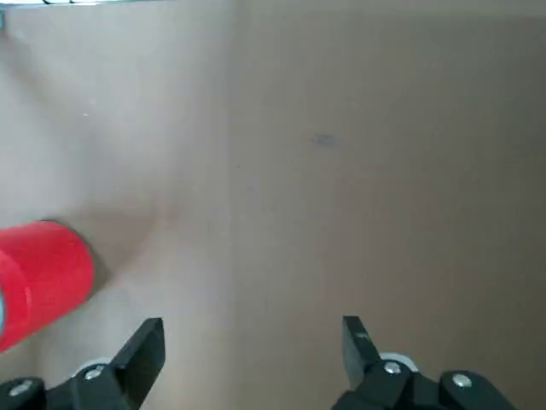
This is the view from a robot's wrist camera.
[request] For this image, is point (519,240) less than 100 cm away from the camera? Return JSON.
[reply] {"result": true}
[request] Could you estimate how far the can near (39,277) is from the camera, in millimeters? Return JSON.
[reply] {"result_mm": 513}
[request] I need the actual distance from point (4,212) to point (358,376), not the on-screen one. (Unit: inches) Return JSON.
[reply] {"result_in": 29.8}
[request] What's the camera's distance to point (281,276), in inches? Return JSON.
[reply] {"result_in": 24.7}
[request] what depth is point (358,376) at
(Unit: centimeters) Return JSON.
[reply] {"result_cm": 11.3}
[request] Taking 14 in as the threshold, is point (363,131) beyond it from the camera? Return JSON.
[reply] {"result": true}
